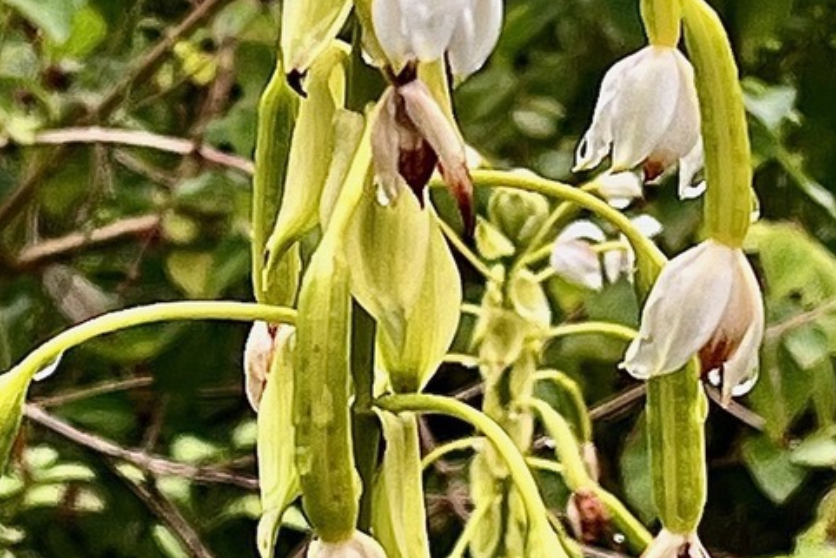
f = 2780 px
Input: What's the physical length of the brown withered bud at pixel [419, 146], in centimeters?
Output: The length of the brown withered bud at pixel [419, 146] is about 2.0 centimeters.
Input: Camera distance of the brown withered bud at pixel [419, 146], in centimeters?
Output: The scene depth at the brown withered bud at pixel [419, 146] is 31.9 centimeters.
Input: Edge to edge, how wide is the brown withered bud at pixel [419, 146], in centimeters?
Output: In reality, the brown withered bud at pixel [419, 146] is 1.0 centimeters wide.
